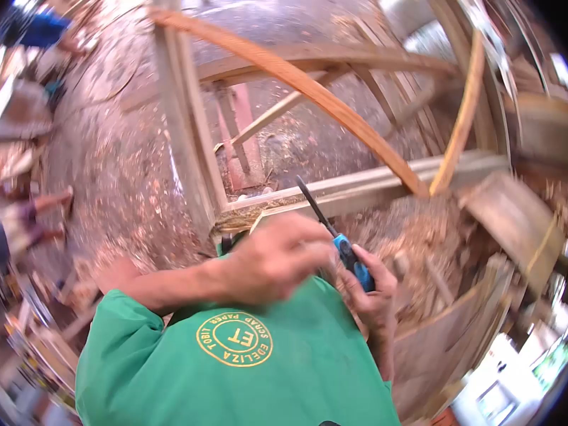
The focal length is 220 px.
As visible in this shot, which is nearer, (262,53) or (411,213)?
(262,53)

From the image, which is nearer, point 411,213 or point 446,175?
point 446,175

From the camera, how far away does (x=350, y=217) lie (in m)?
1.46

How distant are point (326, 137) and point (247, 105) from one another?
525 mm

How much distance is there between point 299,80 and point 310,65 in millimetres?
275

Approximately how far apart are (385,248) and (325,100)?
143.5 centimetres

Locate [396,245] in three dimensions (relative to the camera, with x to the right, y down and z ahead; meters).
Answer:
(0.868, 0.246, 1.501)

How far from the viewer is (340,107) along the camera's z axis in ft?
1.09

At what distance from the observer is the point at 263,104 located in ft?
4.03

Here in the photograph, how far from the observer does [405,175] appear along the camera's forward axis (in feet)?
1.19

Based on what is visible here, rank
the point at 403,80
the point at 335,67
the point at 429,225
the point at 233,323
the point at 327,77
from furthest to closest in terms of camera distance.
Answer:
the point at 429,225 → the point at 403,80 → the point at 327,77 → the point at 335,67 → the point at 233,323

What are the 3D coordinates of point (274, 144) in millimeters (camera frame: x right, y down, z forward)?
(-56, -419, 1293)

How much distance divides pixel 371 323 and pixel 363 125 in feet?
1.10

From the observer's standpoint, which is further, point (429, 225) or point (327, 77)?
point (429, 225)

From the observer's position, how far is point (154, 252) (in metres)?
1.37

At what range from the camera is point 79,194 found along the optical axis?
1161 mm

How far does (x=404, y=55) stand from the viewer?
1.474 ft

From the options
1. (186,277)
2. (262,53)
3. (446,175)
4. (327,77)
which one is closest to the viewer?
(186,277)

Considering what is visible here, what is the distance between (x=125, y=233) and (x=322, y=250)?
63.32 inches

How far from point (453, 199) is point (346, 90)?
4.134ft

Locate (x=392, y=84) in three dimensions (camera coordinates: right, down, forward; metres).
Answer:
(0.633, -0.729, 0.976)

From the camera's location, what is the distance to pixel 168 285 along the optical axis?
26.0 cm

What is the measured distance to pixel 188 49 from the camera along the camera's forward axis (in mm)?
347
